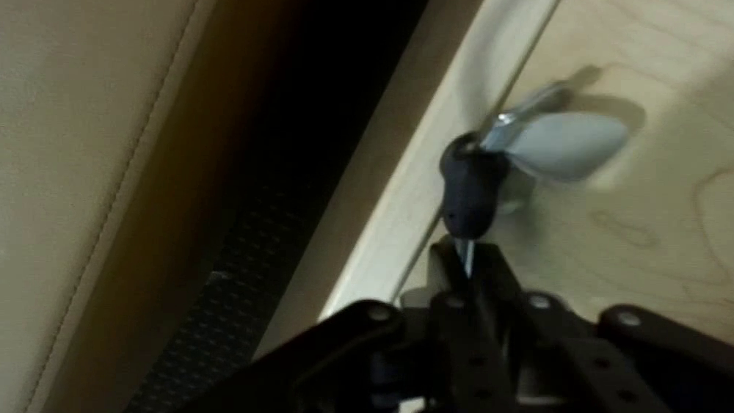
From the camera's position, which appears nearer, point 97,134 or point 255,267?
point 97,134

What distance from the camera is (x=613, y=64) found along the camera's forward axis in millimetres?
159

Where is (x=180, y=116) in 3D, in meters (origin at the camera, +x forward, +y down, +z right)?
(0.212, -0.035, -0.073)

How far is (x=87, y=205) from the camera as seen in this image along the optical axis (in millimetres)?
202

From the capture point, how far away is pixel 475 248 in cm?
16.5

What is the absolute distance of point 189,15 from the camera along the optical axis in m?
0.191

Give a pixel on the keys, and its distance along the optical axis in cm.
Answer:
(474, 193), 14.7 cm

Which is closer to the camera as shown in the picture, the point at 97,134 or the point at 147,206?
the point at 97,134

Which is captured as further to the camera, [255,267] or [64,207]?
[255,267]

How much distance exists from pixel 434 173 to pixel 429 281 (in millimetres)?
33

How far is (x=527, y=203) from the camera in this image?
6.58 inches

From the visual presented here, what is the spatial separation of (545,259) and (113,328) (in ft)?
0.727

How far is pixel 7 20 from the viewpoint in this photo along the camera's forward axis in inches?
7.21

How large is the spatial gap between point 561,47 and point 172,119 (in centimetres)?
14.1

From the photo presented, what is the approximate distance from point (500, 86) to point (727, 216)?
0.085 meters

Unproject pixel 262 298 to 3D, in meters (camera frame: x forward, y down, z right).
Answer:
(0.976, 0.168, -0.189)

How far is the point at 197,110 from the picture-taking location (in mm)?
234

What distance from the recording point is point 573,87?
0.524ft
